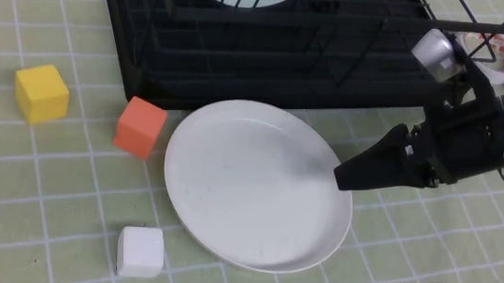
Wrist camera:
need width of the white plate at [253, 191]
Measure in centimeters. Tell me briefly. In reality, the white plate at [253, 191] is 19.6 cm wide.
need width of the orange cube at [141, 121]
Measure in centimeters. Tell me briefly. In reality, the orange cube at [141, 121] is 4.0 cm wide.
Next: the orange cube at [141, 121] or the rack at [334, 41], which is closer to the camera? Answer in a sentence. Looking at the orange cube at [141, 121] and the rack at [334, 41], what sits nearer the lens is the orange cube.
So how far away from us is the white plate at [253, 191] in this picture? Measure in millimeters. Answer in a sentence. The camera is separated from the white plate at [253, 191] by 572 mm.
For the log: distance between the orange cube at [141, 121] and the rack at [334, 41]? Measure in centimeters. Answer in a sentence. The straight-line distance between the orange cube at [141, 121] and the rack at [334, 41] is 30.8 cm.
